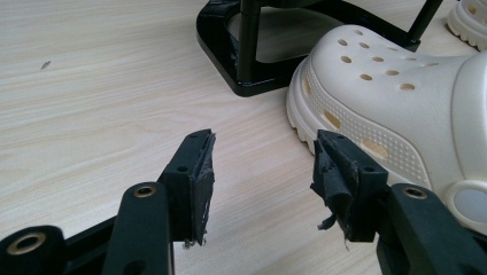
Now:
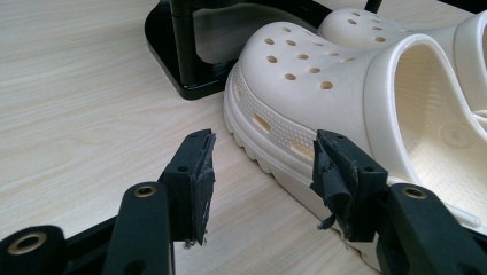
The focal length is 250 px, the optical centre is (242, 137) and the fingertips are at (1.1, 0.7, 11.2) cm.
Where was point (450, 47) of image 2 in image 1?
out of view
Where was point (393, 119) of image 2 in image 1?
[485, 123]
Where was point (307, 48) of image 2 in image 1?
[381, 52]
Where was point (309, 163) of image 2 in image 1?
[380, 160]
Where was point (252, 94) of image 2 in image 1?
[323, 91]
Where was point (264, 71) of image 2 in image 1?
[338, 70]
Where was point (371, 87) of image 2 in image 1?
[462, 91]
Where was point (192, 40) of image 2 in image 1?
[255, 39]
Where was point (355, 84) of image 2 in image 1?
[442, 87]
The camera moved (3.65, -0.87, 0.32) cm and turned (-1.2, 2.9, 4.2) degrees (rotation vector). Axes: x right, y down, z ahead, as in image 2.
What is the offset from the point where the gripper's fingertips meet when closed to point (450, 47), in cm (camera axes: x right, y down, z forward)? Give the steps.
Match in image 1: out of view, so can't triangulate
Depth by eye ≈ 16.0 cm
Right of the camera ≈ 13.5 cm
Down from the camera ≈ -5.8 cm
From the fingertips = (right, down, depth) - fingertips = (13.5, -5.8, 16.0) - (1.1, 0.7, 11.2) = (12.4, -6.5, 4.8) cm
Between the fingers? no
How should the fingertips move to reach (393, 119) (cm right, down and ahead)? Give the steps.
Match in image 1: (485, 123)
Lens distortion: small
Corrected for the turn = (485, 123) rotated by (1.2, -2.9, -4.2) degrees = (460, 102)
Parallax in x = 460 - 393 = 67 px
Pixels from centre = 460 - 242 = 218 px
Depth = (focal length × move right - pixels from centre × move ahead) / parallax = (250 × 3.65 - 218 × 0.32) / 67 = (912.5 - 69.76) / 67 = 842.74 / 67 = 12.6 cm
Right of the camera = (x - centre x) × depth / focal length = (393 - 242) × 12.6 / 250 = 7.6 cm
Down from the camera = (y - centre y) × depth / focal length = (119 - 137) × 12.6 / 250 = -0.9 cm
From the fingertips = (right, down, depth) - fingertips = (7.6, -0.9, 12.6) - (1.1, 0.7, 11.2) = (6.5, -1.6, 1.4) cm
Between the fingers? no
